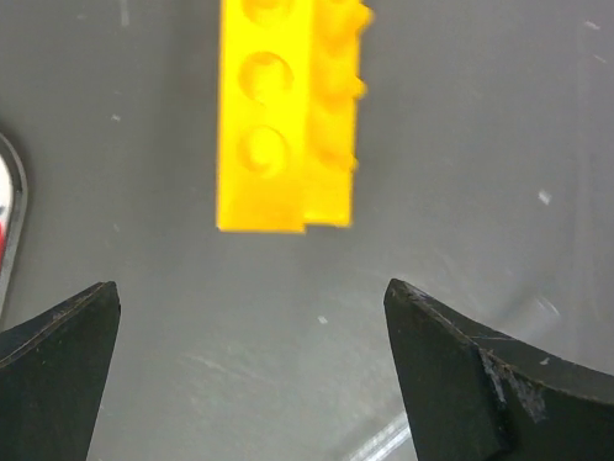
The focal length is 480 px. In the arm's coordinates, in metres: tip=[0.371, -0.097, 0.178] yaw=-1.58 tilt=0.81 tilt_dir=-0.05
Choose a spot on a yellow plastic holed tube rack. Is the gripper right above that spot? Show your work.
Yellow plastic holed tube rack: at (296, 16)
Going straight down, the gripper lands at: (243, 248)
Error right in the image ≈ 0.021 m
Error up in the image ≈ 0.107 m
Image right, in the arm's axes = (cos(yaw), sin(yaw)) = (cos(-1.58), sin(-1.58)) = (-0.009, -1.000)
Image up, in the arm's axes = (-sin(yaw), cos(yaw)) = (1.000, -0.009)
Move = error right · image right + error up · image up = 0.021 · (-0.009, -1.000) + 0.107 · (1.000, -0.009) = (0.107, -0.022) m
Goal = tip + move = (0.371, -0.097) + (0.107, -0.022) = (0.478, -0.119) m
Length of the move = √(0.107² + (-0.022)²) = 0.109 m
Lined up (within 0.02 m)? 0.109 ≥ 0.02, so no
